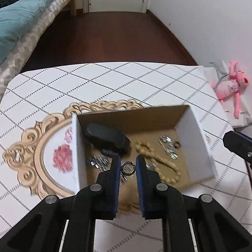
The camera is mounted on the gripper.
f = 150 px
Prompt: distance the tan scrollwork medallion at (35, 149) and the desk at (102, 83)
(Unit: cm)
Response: Approximately 19.9 centimeters.

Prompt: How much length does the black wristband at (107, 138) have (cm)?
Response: 7.4 centimeters or so.

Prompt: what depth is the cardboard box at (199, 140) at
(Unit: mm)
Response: Roughly 199 millimeters.

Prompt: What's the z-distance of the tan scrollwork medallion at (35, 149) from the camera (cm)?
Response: Around 22.3 centimeters.

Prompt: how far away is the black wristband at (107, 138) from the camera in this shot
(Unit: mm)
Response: About 196 millimeters from the camera.

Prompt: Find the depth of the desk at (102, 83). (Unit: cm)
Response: The camera is 31.8 centimeters from the desk at (102, 83).

